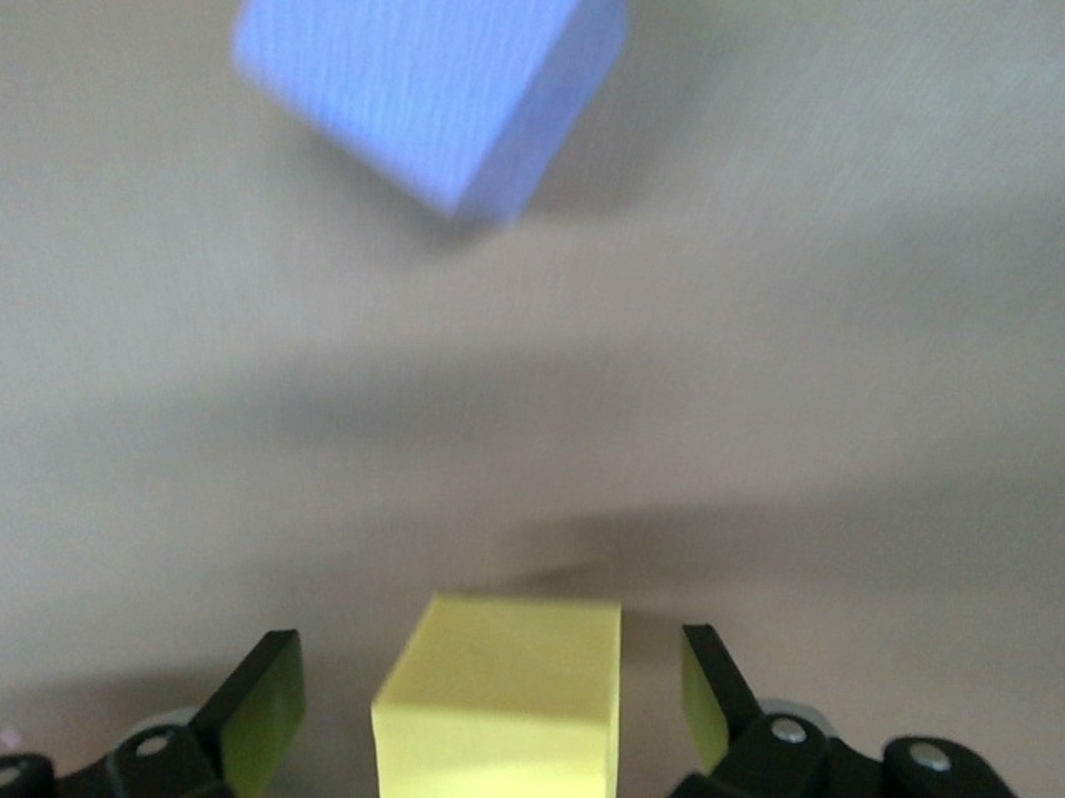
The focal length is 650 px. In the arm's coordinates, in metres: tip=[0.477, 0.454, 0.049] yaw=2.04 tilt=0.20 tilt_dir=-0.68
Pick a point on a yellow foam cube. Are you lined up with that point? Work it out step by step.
Yellow foam cube: pixel (496, 702)
Going straight down, the gripper lands at: (530, 550)
Error right in the picture ≈ 0.005 m (measured in the arm's xy plane; from this camera angle, the point appears left of the landing spot)
Error up in the picture ≈ -0.006 m
Picture right, in the arm's axes = (cos(yaw), sin(yaw)) = (cos(2.04), sin(2.04)) = (-0.452, 0.892)
Picture up, in the arm's axes = (-sin(yaw), cos(yaw)) = (-0.892, -0.452)
Move = error right × picture right + error up × picture up = 0.005 × (-0.452, 0.892) + (-0.006) × (-0.892, -0.452) = (0.003, 0.007) m
Goal = tip + move = (0.477, 0.454) + (0.003, 0.007) = (0.480, 0.461) m
Distance to move = √(0.003² + 0.007²) = 0.008 m
Lined up (within 0.02 m)? 0.008 < 0.02, so yes
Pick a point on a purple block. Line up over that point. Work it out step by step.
Purple block: pixel (460, 95)
Going straight down, the gripper lands at: (530, 550)
Error right in the picture ≈ -0.002 m
Error up in the picture ≈ 0.127 m
Picture right, in the arm's axes = (cos(yaw), sin(yaw)) = (cos(2.04), sin(2.04)) = (-0.452, 0.892)
Picture up, in the arm's axes = (-sin(yaw), cos(yaw)) = (-0.892, -0.452)
Move = error right × picture right + error up × picture up = -0.002 × (-0.452, 0.892) + 0.127 × (-0.892, -0.452) = (-0.112, -0.059) m
Goal = tip + move = (0.477, 0.454) + (-0.112, -0.059) = (0.365, 0.395) m
Distance to move = √((-0.112)² + (-0.059)²) = 0.127 m
Lined up before the move (within 0.02 m)? 0.127 ≥ 0.02, so no
